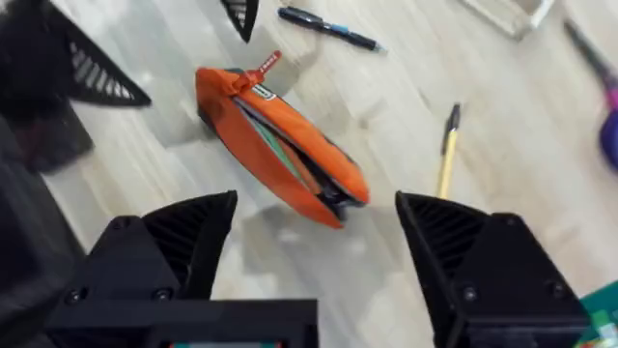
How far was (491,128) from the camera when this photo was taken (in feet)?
1.49

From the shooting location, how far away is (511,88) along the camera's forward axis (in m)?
0.46

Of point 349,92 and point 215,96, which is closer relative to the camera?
point 215,96

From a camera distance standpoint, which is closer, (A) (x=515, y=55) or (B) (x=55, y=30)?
(B) (x=55, y=30)

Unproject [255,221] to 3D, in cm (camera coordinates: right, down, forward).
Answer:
(-7.1, 6.6, 43.5)

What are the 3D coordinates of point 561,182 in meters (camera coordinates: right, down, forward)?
(0.321, 0.018, 0.456)

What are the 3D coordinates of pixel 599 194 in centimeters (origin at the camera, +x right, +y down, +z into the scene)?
(37.1, 3.4, 45.8)

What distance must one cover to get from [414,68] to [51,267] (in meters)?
0.51

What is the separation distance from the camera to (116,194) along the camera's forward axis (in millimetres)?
427

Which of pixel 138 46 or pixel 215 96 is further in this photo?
pixel 138 46

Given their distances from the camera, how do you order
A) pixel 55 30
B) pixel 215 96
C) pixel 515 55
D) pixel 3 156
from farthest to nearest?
1. pixel 515 55
2. pixel 3 156
3. pixel 215 96
4. pixel 55 30

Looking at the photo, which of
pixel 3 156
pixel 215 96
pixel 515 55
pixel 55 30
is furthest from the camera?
pixel 515 55

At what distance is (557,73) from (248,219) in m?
0.44

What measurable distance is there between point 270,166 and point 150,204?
173 mm

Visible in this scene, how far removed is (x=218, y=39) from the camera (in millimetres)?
444

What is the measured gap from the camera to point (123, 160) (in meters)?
0.43

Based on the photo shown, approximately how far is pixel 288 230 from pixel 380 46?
0.26 m

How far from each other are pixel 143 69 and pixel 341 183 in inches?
11.20

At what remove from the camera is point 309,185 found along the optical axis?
1.329 ft

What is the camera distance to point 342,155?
0.39 m

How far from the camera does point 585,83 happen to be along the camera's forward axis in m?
0.46

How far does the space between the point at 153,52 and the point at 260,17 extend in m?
0.14

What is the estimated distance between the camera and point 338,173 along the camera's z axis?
14.61 inches
